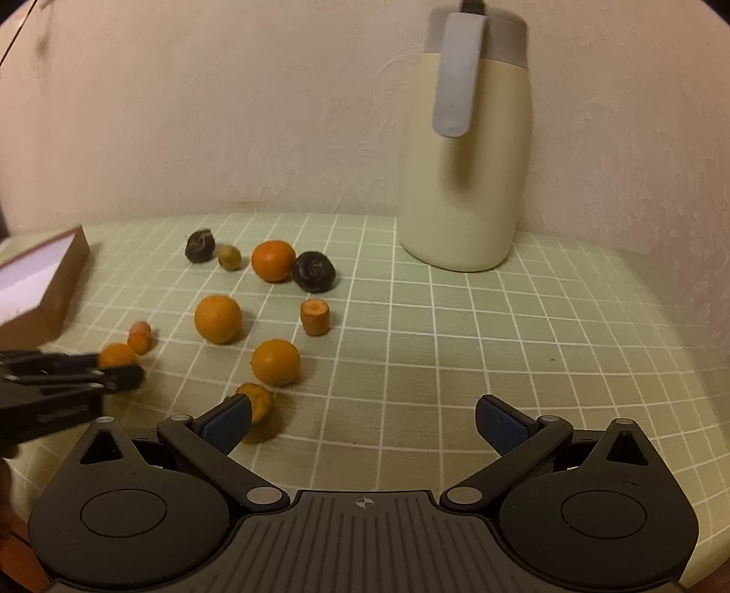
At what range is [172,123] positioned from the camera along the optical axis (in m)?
0.384

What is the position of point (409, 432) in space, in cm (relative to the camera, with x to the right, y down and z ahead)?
(3.3, 7.7, 21.3)

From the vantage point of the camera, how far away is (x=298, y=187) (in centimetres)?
44.6

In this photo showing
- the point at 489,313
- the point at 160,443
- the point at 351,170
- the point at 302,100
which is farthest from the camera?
the point at 351,170

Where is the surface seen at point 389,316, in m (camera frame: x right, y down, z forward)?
(0.027, 0.001, 0.296)

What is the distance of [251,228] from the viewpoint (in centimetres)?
41.1

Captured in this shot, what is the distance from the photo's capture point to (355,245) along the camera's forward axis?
0.380 meters

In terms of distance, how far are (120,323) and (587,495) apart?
1.209 ft

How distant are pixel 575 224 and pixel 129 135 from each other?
696mm

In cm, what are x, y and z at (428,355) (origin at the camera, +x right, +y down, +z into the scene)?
(5.5, 3.2, 26.2)

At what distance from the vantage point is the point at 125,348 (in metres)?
0.217

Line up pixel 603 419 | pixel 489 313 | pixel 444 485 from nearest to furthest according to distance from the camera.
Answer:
pixel 444 485, pixel 603 419, pixel 489 313

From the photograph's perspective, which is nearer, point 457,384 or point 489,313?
point 457,384

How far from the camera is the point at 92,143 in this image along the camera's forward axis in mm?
392

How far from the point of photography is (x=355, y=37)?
30.5 centimetres

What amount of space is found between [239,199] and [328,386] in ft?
1.142

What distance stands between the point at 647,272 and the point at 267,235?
53.7 cm

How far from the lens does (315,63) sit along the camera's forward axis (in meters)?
0.330

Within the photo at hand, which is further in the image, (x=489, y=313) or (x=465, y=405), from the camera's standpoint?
(x=489, y=313)

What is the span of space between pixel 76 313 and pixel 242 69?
1.182 feet

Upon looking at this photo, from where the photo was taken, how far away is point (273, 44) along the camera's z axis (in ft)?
1.028
